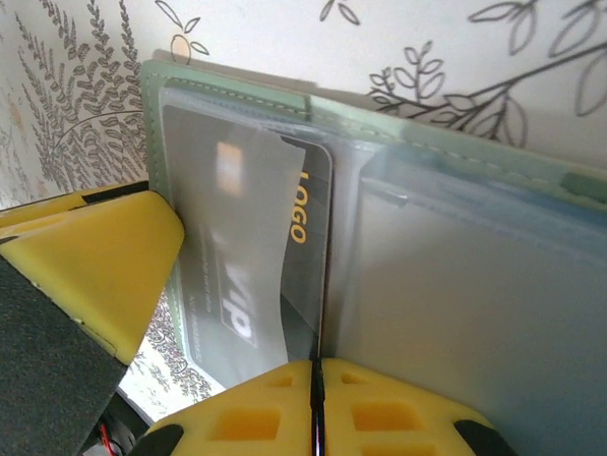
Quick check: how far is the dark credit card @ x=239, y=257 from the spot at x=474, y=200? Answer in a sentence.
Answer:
The straight-line distance between the dark credit card @ x=239, y=257 and the spot at x=474, y=200 is 6.3 centimetres.
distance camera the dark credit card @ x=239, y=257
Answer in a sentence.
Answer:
The dark credit card @ x=239, y=257 lies at roughly 10.3 centimetres from the camera.
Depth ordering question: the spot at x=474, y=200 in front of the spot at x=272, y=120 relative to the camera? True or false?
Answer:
True
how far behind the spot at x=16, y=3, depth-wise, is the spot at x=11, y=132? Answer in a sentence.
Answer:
Subtracting the depth of the spot at x=16, y=3 from that of the spot at x=11, y=132 gives 8.1 centimetres.
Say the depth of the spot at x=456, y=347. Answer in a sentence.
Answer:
The depth of the spot at x=456, y=347 is 6.7 centimetres.
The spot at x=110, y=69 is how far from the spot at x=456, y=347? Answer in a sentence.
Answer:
As the crow flies, the spot at x=456, y=347 to the spot at x=110, y=69 is 12.8 centimetres.
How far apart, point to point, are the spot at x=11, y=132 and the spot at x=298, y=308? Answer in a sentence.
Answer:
As the crow flies, the spot at x=11, y=132 to the spot at x=298, y=308 is 24.6 centimetres.
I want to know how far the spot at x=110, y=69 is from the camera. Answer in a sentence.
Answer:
From the lens, the spot at x=110, y=69 is about 12.8 centimetres away.
